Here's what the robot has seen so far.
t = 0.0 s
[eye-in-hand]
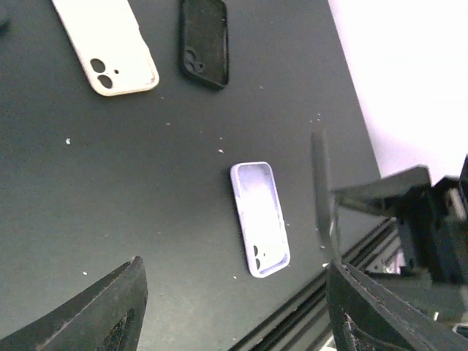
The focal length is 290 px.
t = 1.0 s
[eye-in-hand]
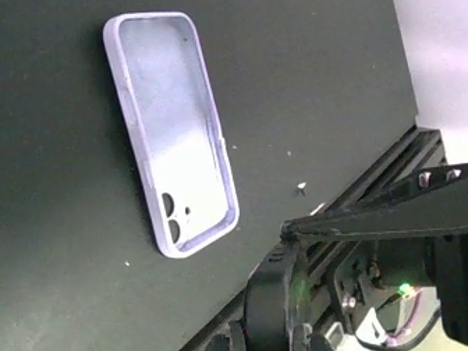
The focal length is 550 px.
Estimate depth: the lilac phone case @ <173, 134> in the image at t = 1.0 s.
roughly 35.7 cm
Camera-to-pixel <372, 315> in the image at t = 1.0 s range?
roughly 55.9 cm
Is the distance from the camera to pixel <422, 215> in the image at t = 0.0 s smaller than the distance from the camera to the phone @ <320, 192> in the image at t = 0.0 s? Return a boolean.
false
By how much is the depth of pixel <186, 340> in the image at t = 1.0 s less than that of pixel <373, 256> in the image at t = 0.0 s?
24.3 cm
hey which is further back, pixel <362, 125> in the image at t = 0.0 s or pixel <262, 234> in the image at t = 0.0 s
pixel <362, 125> in the image at t = 0.0 s
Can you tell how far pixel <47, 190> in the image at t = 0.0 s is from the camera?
roughly 24.1 cm
